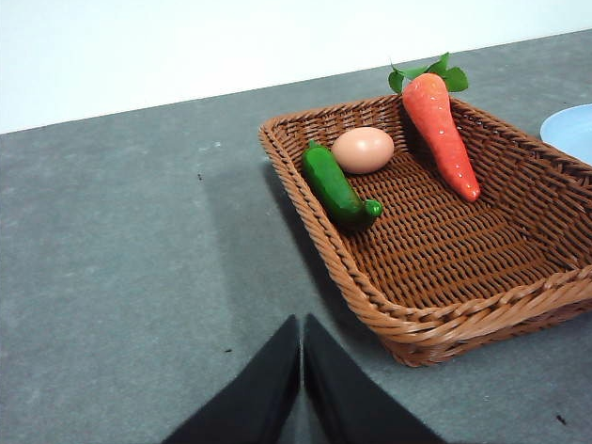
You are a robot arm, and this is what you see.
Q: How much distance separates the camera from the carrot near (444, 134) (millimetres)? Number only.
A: 375
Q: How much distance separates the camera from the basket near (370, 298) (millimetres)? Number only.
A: 205
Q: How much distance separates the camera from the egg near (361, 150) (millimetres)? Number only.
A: 390
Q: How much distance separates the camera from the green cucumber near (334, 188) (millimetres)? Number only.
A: 347
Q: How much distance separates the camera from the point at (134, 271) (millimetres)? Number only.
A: 346
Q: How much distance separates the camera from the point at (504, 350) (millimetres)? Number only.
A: 249
